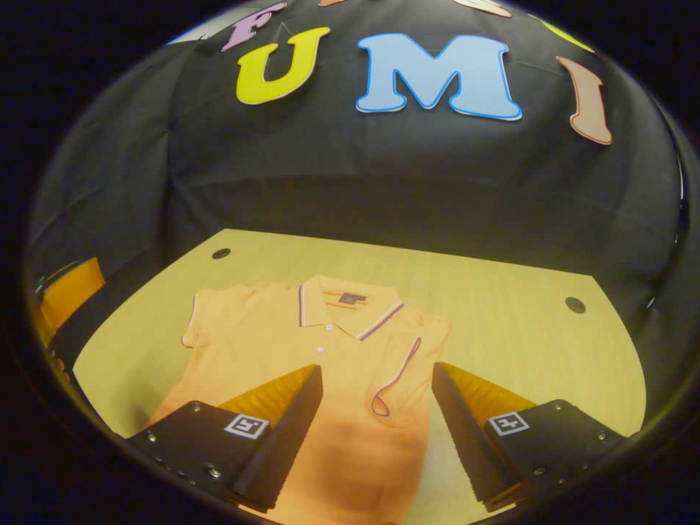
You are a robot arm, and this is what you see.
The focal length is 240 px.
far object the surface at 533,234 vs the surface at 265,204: The surface at 265,204
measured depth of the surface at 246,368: 0.256 m
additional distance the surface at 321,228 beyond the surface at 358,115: 0.175 m
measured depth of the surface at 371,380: 0.239 m
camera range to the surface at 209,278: 0.451 m
